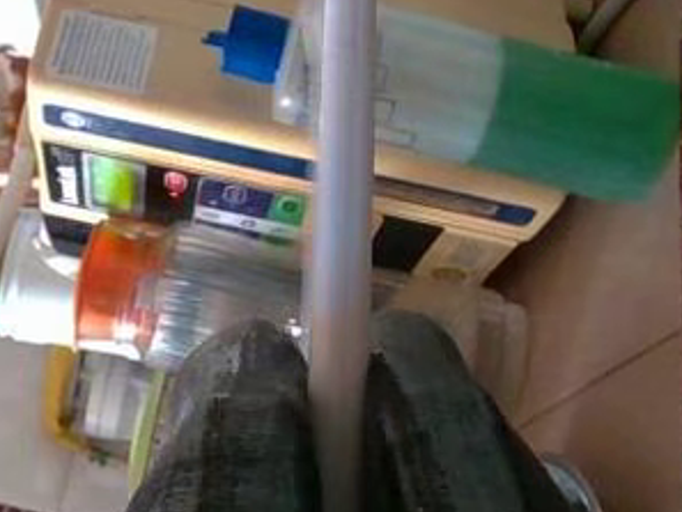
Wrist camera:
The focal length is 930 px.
Give me the range from the camera to the spot at (249, 219).
[A] 50.8cm
[B] 25.3cm
[A]

Which is nearer to us in this shot, the spot at (272, 347) or the spot at (281, 143)?
[A] the spot at (272, 347)
[B] the spot at (281, 143)
[A]

What is the distance between the camera and the spot at (8, 92)?
[A] 31.8cm
[B] 58.0cm
[B]

